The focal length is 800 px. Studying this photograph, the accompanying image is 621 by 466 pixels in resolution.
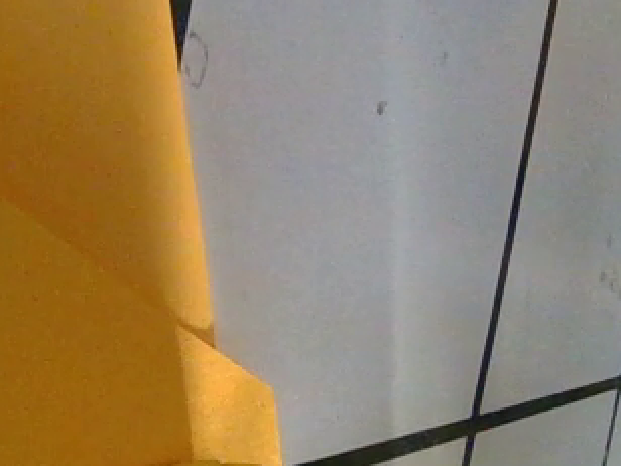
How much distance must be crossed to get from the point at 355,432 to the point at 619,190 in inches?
4.68

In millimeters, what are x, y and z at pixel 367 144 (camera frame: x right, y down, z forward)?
(8, -13, 121)

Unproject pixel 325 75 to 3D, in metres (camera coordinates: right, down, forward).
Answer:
(0.002, -0.022, 0.110)

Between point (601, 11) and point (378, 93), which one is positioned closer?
point (378, 93)

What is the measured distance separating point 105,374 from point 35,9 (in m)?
0.035

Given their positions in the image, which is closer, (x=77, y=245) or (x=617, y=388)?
(x=77, y=245)

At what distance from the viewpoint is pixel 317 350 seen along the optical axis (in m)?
0.120

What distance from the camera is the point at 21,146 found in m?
0.069

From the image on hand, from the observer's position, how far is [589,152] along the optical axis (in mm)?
196

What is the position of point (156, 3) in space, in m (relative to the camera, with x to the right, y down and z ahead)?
(-0.016, -0.024, 0.080)

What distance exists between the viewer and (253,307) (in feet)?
0.350

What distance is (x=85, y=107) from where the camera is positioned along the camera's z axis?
0.241 ft

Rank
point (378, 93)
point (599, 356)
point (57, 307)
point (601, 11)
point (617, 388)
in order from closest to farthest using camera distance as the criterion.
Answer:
point (57, 307), point (378, 93), point (601, 11), point (599, 356), point (617, 388)

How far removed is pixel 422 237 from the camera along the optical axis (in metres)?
0.140

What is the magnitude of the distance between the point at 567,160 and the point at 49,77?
0.463 feet

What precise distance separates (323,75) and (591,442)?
0.172 metres

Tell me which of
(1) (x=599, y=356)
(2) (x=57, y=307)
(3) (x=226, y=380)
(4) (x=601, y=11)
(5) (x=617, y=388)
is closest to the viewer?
(2) (x=57, y=307)

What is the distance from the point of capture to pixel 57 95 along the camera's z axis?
2.79 inches

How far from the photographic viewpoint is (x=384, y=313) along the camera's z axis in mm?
134

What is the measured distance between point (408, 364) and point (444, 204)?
0.094 feet

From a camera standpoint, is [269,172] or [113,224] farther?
[269,172]

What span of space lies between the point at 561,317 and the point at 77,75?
0.156 m

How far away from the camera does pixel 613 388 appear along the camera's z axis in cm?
24.7
